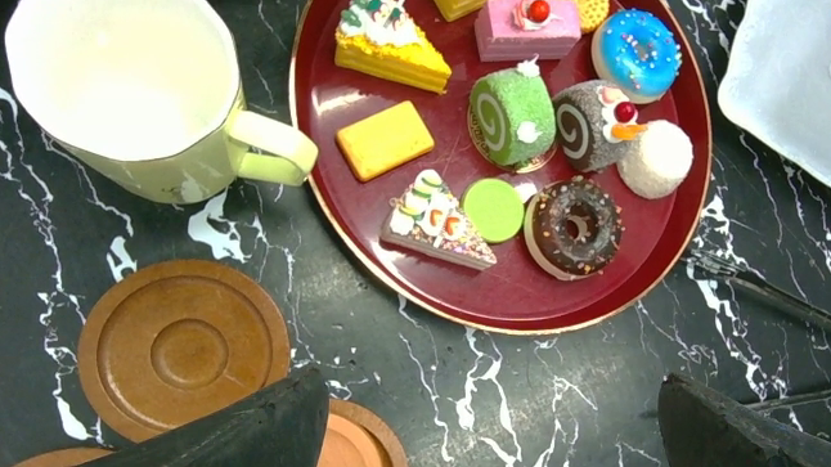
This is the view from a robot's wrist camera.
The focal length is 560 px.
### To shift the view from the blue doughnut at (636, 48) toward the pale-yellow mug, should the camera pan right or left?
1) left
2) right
1)

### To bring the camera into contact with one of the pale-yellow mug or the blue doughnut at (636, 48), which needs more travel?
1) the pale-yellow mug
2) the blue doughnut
2)

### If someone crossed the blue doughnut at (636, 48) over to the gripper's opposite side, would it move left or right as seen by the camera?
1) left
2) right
1)

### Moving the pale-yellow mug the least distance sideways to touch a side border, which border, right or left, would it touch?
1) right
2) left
2)

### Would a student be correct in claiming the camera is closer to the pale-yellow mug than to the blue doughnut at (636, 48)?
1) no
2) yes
2)

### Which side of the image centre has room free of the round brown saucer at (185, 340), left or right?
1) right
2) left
1)

